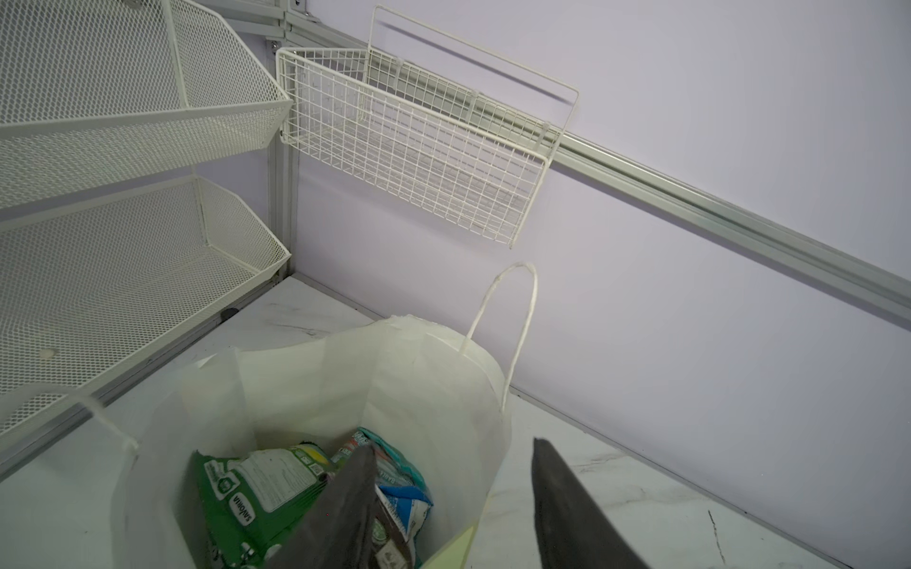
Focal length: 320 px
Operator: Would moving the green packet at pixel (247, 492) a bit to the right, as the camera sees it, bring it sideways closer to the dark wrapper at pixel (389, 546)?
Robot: yes
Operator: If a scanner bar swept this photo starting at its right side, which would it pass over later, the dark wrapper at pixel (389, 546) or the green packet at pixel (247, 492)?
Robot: the green packet
